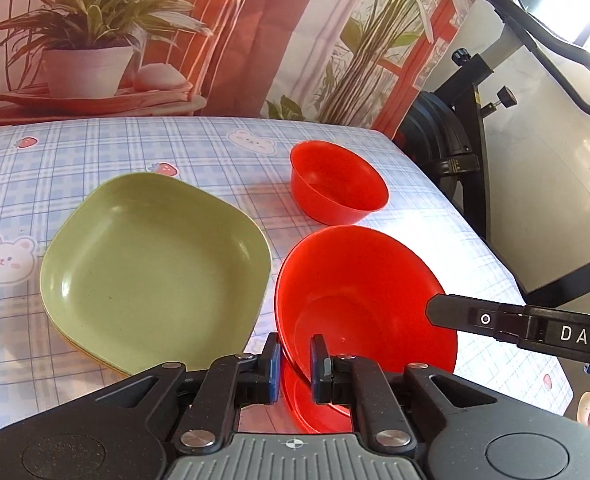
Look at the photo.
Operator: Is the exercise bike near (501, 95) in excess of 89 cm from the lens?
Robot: No.
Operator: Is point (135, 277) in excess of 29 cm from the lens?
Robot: No.
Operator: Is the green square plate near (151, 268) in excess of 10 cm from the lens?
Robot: Yes.
